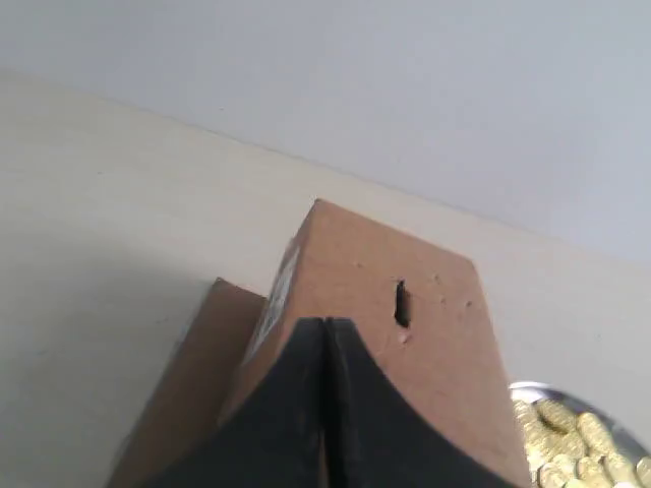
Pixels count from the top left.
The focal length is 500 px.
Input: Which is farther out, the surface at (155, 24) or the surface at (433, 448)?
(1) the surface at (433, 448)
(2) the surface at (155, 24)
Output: 2
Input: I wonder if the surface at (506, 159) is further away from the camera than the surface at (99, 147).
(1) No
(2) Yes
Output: 2
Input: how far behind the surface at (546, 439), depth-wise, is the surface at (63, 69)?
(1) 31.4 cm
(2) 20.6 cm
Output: 2
